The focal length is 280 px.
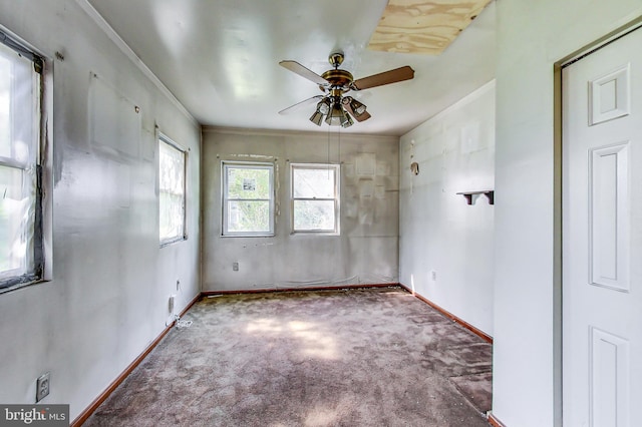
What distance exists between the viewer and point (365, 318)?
132 inches

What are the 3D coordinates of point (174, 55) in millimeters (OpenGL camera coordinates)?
(-1162, 1249, -2232)

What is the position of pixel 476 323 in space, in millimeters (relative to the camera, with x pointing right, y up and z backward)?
(1614, -1136, -2922)

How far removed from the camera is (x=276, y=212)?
441 cm

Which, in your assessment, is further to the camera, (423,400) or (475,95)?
(475,95)

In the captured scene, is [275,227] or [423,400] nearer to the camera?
[423,400]

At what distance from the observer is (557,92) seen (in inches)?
51.2

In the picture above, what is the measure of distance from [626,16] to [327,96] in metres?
1.63

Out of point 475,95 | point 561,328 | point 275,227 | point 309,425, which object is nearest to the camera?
point 561,328

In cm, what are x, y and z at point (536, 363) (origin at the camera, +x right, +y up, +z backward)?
(106, -74, -139)

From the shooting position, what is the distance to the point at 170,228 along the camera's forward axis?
3174 millimetres

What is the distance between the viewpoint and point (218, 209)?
4.26 m

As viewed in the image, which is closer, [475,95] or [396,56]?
[396,56]

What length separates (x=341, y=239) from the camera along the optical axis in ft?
15.1

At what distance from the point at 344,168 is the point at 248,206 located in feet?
5.41

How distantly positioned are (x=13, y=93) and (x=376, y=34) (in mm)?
1979

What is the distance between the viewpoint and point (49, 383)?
1.43 m

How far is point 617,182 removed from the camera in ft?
3.62

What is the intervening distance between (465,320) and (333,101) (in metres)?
2.67

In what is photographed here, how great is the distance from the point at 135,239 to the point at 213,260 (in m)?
2.02

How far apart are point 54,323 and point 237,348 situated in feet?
4.84

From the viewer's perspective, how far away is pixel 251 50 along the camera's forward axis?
2.14 meters

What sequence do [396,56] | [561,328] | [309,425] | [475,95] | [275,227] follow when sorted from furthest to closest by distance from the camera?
[275,227] → [475,95] → [396,56] → [309,425] → [561,328]
